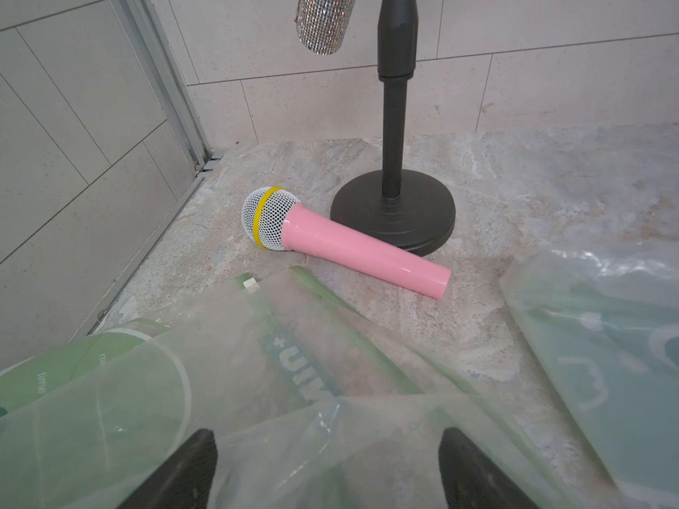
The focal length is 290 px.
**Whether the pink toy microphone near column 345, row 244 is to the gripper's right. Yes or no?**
yes

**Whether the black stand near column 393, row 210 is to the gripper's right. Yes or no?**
yes

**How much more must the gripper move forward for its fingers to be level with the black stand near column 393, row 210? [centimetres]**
Approximately 18.4 centimetres.

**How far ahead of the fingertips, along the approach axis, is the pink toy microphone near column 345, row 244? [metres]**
About 0.142 metres along the axis.

